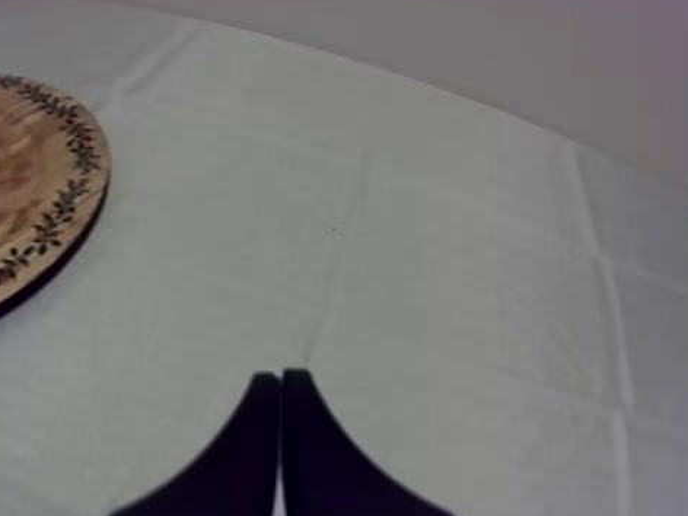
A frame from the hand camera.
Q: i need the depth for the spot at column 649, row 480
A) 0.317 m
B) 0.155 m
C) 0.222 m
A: A
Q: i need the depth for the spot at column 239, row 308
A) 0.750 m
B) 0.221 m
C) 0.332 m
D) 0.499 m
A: C
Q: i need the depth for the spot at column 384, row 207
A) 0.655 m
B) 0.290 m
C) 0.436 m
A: C
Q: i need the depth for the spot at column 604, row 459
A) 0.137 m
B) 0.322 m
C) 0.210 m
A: B
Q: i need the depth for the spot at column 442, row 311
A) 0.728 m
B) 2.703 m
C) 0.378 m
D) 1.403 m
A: C
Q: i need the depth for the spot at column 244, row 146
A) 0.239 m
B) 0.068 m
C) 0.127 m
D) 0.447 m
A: D
